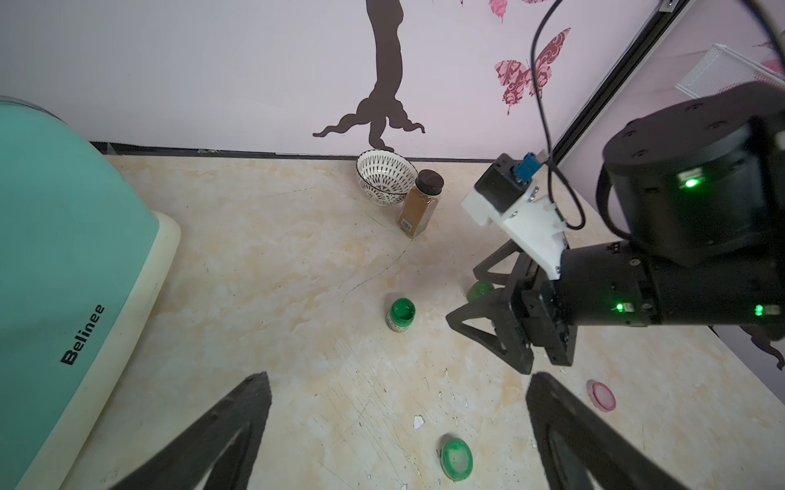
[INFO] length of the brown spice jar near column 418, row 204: 10.8 cm
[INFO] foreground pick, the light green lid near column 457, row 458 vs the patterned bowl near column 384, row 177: The light green lid
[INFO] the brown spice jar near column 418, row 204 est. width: 4.7 cm
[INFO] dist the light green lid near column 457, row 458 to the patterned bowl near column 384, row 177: 40.8 cm
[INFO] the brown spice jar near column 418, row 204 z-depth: 42.7 cm
